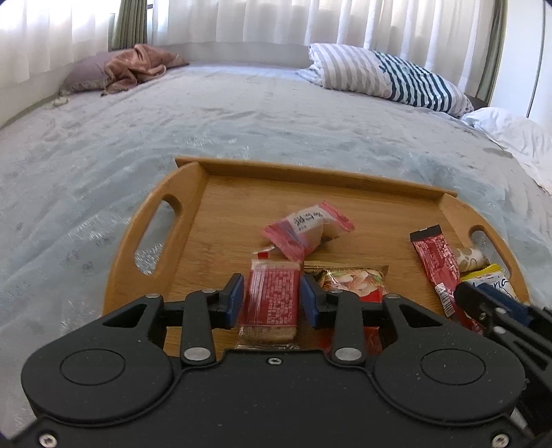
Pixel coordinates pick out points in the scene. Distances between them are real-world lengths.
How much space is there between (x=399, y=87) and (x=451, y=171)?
82.1 cm

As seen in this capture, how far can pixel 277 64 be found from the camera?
130.0cm

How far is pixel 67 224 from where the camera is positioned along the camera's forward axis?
19.4cm

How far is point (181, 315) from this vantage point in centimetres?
9.0

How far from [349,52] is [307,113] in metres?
0.68

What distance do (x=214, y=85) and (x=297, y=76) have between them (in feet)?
1.55

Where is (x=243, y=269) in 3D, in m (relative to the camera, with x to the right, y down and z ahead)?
(-0.023, 0.039, 0.188)

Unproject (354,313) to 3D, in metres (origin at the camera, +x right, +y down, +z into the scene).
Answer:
(0.027, 0.034, 0.082)

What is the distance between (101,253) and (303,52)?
4.834 feet

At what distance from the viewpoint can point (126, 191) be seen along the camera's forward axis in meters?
0.23

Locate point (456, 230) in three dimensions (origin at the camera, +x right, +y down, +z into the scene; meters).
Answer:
(0.219, 0.017, 0.254)

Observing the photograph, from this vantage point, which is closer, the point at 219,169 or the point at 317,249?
the point at 317,249

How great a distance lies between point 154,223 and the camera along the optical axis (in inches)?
8.07

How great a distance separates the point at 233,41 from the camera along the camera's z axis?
121.4 cm

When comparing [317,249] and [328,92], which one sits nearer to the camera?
[317,249]

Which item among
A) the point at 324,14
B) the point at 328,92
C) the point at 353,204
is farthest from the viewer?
the point at 324,14

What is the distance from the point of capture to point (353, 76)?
88.5 cm

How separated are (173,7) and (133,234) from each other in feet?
5.27

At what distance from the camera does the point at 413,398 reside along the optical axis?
0.128 feet

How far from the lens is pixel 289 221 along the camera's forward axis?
0.21 m

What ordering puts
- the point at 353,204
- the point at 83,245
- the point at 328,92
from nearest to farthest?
the point at 83,245, the point at 353,204, the point at 328,92

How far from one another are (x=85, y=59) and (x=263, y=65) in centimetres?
93.2

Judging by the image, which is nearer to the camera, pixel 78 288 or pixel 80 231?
pixel 78 288
